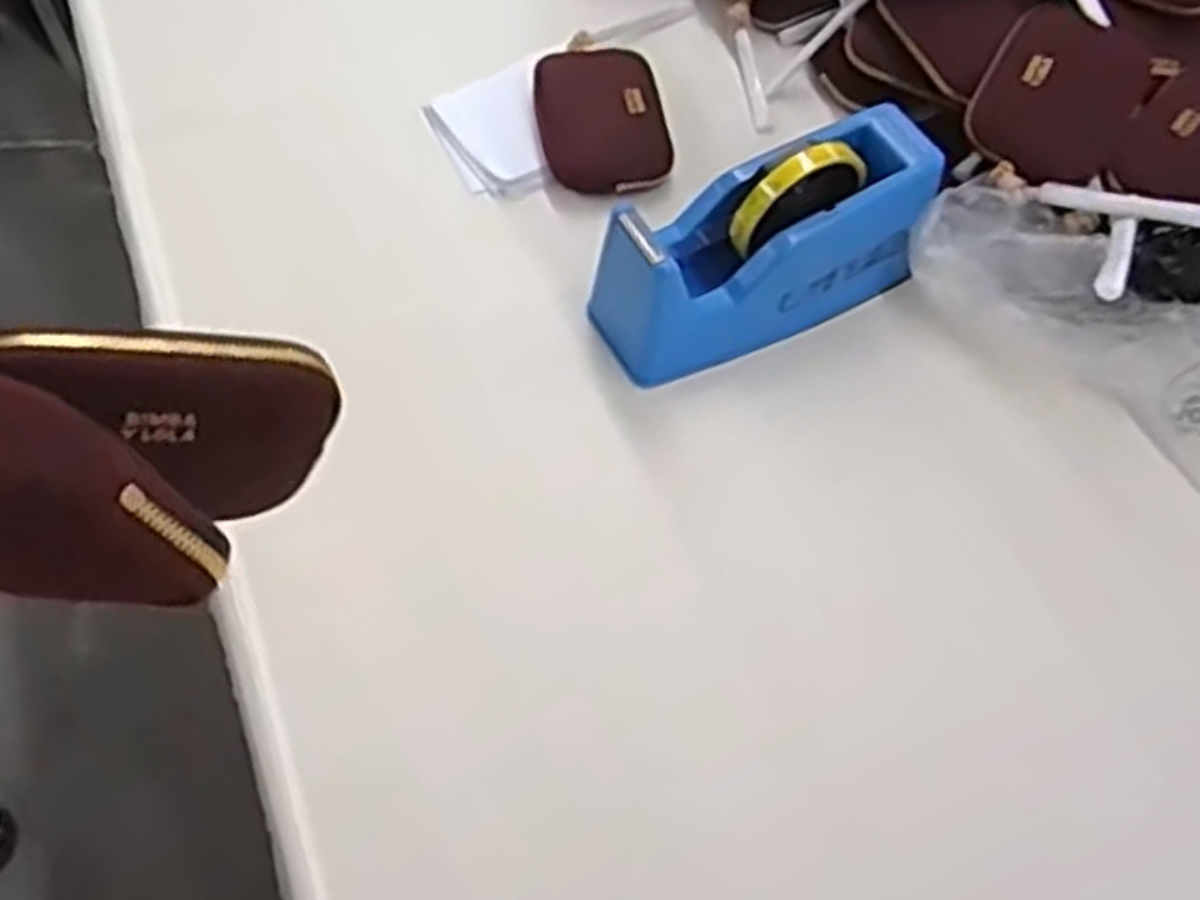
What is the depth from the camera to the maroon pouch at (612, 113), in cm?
75.7
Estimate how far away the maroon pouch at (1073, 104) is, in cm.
68.4
